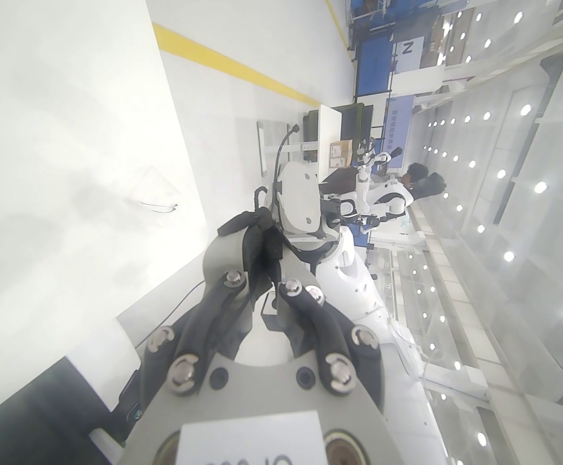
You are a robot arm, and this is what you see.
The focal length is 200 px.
closer one (point (374, 373), point (465, 102)): Point (374, 373).
point (377, 43) range from camera: 4.90 m.
closer one (point (421, 111), point (250, 157)): Point (250, 157).
spatial distance point (421, 111) to point (435, 455): 7.67 m.
